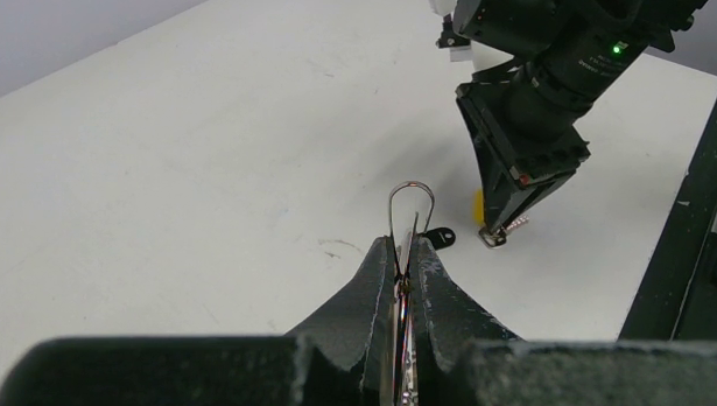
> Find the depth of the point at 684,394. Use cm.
Approximately 3.0 cm.
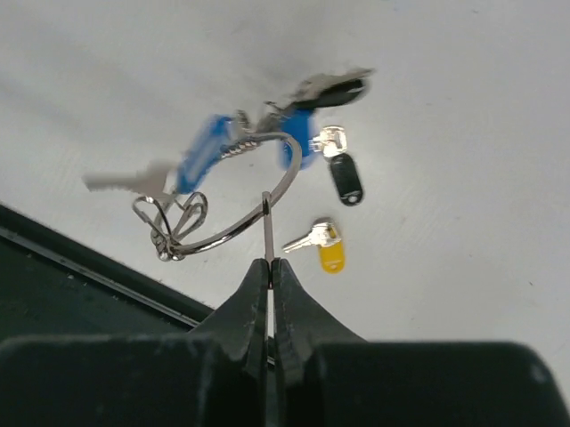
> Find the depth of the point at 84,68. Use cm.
Approximately 28.9 cm.
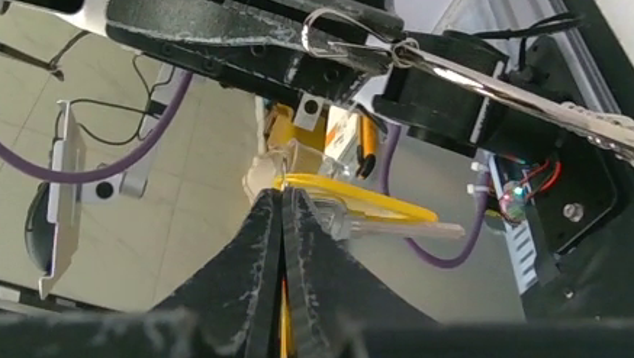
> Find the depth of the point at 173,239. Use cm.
Approximately 288.3 cm.
